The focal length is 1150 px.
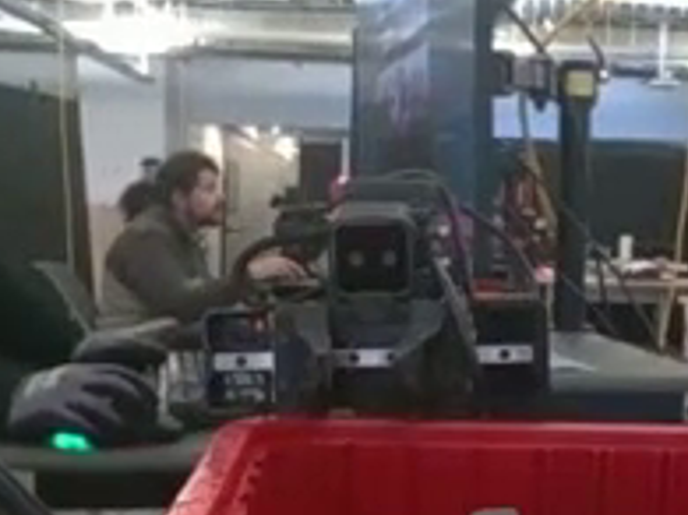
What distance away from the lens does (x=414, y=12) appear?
130.0cm

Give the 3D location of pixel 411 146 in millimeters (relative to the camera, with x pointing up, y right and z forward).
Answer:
(125, 81, 1326)

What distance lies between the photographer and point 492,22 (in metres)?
1.065

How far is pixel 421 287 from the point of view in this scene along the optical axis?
62.4cm

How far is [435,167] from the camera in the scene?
1.217 m

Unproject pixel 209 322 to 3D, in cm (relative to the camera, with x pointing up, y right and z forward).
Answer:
(-3.6, -7.0, 63.2)

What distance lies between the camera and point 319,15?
5277 millimetres

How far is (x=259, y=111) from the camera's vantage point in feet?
17.773

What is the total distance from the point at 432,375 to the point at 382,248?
0.245 ft

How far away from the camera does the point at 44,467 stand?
1.116 metres

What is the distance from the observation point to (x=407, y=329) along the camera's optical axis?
1.989 feet

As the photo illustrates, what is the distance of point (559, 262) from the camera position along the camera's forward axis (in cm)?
170.9

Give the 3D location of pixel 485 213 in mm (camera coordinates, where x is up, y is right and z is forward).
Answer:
(40, 135, 1076)
